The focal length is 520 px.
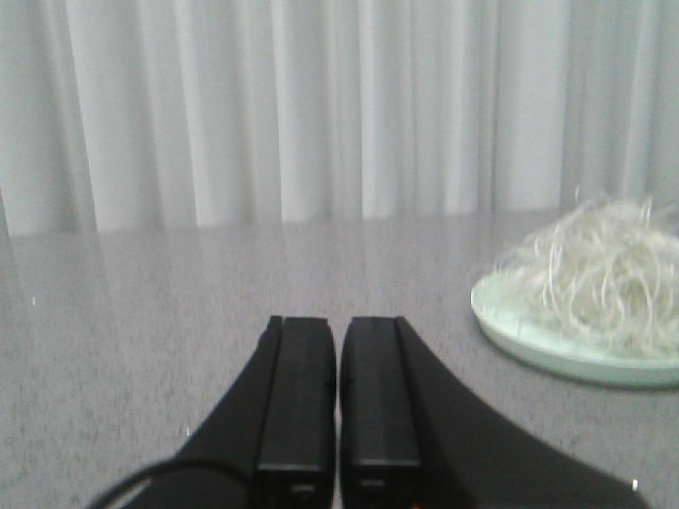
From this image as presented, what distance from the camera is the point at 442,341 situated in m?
0.392

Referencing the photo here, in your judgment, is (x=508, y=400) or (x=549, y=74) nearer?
(x=508, y=400)

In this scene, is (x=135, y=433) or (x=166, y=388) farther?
(x=166, y=388)

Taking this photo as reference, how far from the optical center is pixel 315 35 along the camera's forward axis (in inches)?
29.52

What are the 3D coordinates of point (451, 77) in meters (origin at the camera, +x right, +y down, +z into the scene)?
(0.161, -0.223, 0.759)

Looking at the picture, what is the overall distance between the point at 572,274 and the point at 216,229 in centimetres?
55.1

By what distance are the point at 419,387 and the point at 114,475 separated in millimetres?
248

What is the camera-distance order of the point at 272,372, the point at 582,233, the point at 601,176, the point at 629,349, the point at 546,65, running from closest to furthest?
the point at 272,372, the point at 629,349, the point at 582,233, the point at 546,65, the point at 601,176

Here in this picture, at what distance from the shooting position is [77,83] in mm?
754

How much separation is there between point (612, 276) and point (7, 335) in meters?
0.480

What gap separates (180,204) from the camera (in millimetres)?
814

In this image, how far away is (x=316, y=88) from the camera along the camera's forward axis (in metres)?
0.770

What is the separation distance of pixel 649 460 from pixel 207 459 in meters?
0.270

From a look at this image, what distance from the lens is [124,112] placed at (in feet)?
2.544

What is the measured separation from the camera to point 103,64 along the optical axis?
75.0cm

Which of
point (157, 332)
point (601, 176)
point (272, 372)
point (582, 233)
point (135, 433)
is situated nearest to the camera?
point (272, 372)

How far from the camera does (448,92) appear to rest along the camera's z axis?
76.7 cm

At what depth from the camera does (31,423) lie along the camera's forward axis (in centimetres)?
31.9

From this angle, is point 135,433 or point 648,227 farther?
point 648,227

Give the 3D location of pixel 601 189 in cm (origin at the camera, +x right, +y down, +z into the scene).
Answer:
(40.8, -6.5, 82.1)

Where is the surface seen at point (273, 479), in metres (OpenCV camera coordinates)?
(-0.009, 0.034, 0.071)

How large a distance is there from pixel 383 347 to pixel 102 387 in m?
0.314

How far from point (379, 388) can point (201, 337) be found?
35.8cm
